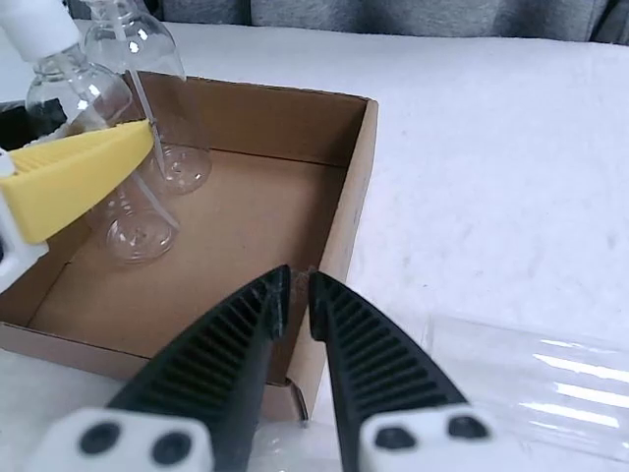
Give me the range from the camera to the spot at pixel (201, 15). Close to 43.6 centimetres.
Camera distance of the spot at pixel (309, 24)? Maybe 40.7 centimetres.
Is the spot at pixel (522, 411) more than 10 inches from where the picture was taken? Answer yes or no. No
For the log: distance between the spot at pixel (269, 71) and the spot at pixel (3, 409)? roughly 31.1 centimetres
